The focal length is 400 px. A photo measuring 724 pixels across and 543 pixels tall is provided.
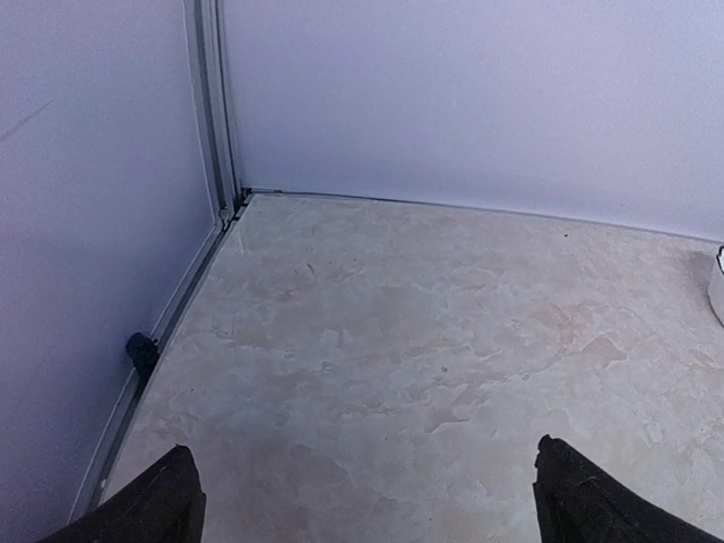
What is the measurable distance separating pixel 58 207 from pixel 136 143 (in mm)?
107

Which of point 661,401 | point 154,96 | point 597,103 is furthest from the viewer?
point 597,103

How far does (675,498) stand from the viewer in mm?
172

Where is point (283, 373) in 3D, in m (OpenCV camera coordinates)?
(-0.053, 0.067, 0.256)

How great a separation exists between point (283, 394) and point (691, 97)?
53.3 cm

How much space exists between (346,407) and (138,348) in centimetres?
18.0

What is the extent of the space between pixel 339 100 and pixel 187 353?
0.293m

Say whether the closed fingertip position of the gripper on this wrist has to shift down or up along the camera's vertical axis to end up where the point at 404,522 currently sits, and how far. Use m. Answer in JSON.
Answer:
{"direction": "down", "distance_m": 0.082}

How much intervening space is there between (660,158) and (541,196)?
6.73 inches

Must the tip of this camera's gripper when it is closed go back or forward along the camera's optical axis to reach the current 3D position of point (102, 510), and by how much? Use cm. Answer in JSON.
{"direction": "back", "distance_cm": 3.6}

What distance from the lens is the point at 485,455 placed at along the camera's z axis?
0.213 m

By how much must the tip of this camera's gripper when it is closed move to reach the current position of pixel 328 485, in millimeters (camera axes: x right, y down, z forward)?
(-20, 67, 104)

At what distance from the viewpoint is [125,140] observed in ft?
0.898

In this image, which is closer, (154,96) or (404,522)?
(404,522)

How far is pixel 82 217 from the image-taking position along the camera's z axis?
232 millimetres

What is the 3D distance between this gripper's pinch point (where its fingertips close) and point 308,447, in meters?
0.137

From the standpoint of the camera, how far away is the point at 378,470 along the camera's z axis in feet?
0.678

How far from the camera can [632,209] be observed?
1.442ft

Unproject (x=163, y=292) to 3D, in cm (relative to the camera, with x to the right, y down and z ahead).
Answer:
(-18.7, 1.9, 34.3)

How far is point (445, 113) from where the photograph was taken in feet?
1.298

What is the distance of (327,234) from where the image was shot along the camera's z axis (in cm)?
37.9

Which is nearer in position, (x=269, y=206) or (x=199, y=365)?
(x=199, y=365)

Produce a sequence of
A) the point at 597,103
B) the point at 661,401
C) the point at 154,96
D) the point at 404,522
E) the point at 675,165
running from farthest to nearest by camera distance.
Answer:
the point at 675,165 > the point at 597,103 > the point at 154,96 > the point at 661,401 > the point at 404,522

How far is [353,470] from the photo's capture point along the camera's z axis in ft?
0.677

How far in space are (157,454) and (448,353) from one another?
0.204 meters

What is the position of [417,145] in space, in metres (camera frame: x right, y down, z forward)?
(0.060, -0.139, 0.423)

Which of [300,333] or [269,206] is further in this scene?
[269,206]
